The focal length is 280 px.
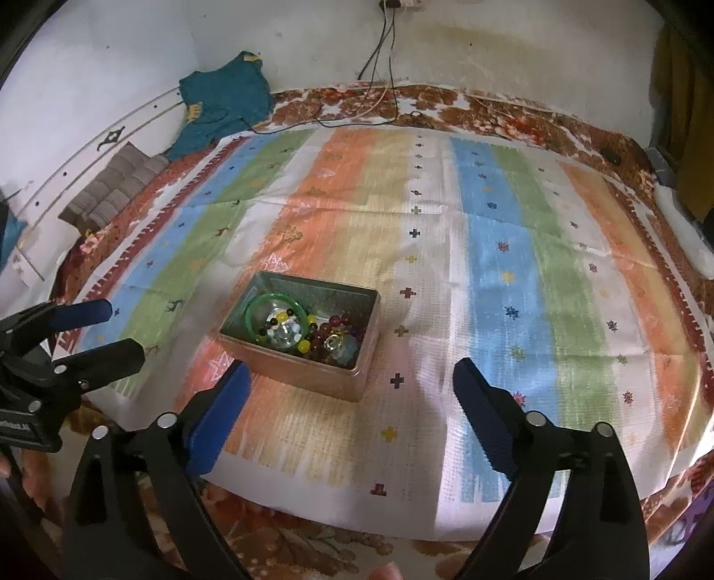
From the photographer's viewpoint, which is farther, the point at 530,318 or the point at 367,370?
the point at 530,318

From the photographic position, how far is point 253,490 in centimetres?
18.7

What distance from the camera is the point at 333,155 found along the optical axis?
0.584m

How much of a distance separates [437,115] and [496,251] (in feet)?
2.049

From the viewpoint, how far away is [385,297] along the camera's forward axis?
0.338 m

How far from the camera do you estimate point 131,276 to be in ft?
1.278

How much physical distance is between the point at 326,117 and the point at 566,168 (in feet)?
2.510

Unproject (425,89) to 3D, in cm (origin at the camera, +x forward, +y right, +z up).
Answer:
(79.1, 25.7, 74.5)

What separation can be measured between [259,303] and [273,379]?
0.087 meters

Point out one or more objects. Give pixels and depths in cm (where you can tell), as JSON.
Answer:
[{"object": "tin", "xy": [294, 370], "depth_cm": 23.4}, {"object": "cloth", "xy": [491, 267], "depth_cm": 35.4}, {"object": "bangle", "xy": [277, 321]}]

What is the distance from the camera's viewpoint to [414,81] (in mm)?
816

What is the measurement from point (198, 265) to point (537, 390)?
19.82 inches

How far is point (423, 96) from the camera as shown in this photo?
784 millimetres

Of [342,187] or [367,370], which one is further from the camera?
[342,187]

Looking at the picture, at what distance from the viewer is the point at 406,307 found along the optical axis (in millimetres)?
322

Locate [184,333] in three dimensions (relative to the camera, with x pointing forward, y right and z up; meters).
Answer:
(0.310, -0.228, -0.055)

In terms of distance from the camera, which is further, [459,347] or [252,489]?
[459,347]

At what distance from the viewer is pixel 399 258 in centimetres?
37.5
